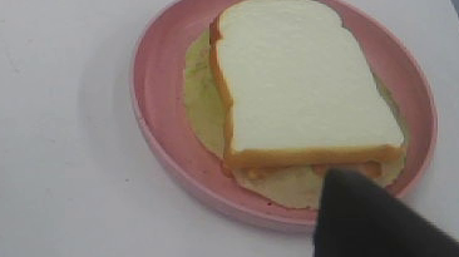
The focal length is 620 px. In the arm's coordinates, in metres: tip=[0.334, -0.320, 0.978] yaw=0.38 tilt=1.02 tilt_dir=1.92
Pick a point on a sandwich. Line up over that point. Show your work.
Sandwich: at (296, 92)
Spot straight below the gripper: below the image
Gap right in the image ≈ 0.115 m
Gap up in the image ≈ 0.181 m
Image right, in the arm's axes = (cos(yaw), sin(yaw)) = (cos(0.38), sin(0.38)) = (0.929, 0.371)
Image up, in the arm's axes = (-sin(yaw), cos(yaw)) = (-0.371, 0.929)
Move = gap right × image right + gap up × image up = 0.115 × (0.929, 0.371) + 0.181 × (-0.371, 0.929) = (0.040, 0.211) m
New position = tip + move = (0.334, -0.320) + (0.040, 0.211) = (0.374, -0.109) m
Distance to move = √(0.040² + 0.211²) = 0.215 m
Lined up before moving (within 0.02 m)? 0.215 ≥ 0.02, so no
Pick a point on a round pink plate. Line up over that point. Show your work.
Round pink plate: at (158, 103)
Spot straight below the gripper: below the image
Gap right in the image ≈ 0.029 m
Gap up in the image ≈ 0.194 m
Image right, in the arm's axes = (cos(yaw), sin(yaw)) = (cos(0.38), sin(0.38)) = (0.929, 0.371)
Image up, in the arm's axes = (-sin(yaw), cos(yaw)) = (-0.371, 0.929)
Move = gap right × image right + gap up × image up = 0.029 × (0.929, 0.371) + 0.194 × (-0.371, 0.929) = (-0.045, 0.191) m
New position = tip + move = (0.334, -0.320) + (-0.045, 0.191) = (0.289, -0.129) m
Distance to move = √((-0.045)² + 0.191²) = 0.196 m
Lined up before moving (within 0.02 m)? 0.196 ≥ 0.02, so no
